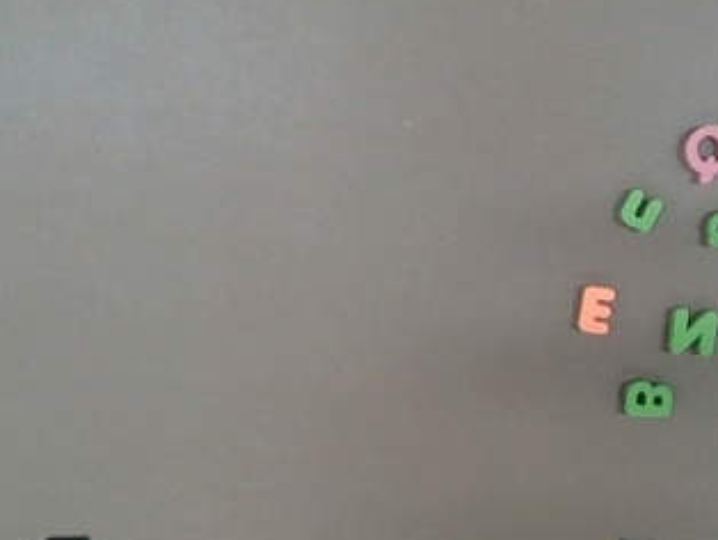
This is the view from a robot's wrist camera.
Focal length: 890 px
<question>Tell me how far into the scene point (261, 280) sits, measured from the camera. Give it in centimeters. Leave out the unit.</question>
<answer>61.3</answer>
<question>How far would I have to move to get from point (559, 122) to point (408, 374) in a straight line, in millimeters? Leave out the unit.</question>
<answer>200</answer>
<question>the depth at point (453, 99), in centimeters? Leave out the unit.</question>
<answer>58.7</answer>
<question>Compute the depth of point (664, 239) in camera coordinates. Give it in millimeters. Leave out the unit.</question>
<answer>595</answer>
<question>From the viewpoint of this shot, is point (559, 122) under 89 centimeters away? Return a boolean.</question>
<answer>true</answer>
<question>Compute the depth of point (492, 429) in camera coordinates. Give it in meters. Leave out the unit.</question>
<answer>0.621</answer>
